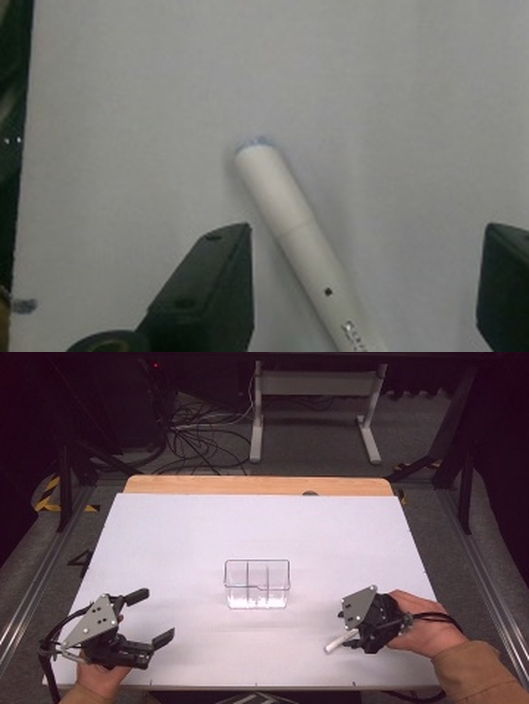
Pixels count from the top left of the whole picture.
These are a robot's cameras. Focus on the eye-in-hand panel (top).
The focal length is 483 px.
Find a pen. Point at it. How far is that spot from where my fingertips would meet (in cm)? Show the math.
Where the fingertips would meet: pixel (353, 255), depth: about 11.2 cm
Pen: pixel (335, 304), depth: about 13.4 cm
Ahead = object depth - fingertip depth = 13.4 - 11.2 = 2.2 cm
Right of the fingertips: about -0.3 cm
Down from the fingertips: about 1.5 cm
Straight-line distance = sqrt(ahead^2 + right^2 + down^2) = sqrt(2.2^2 + (-0.3)^2 + 1.5^2) = 2.7 cm
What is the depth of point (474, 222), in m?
0.155
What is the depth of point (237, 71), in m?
0.145
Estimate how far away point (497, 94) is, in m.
0.158
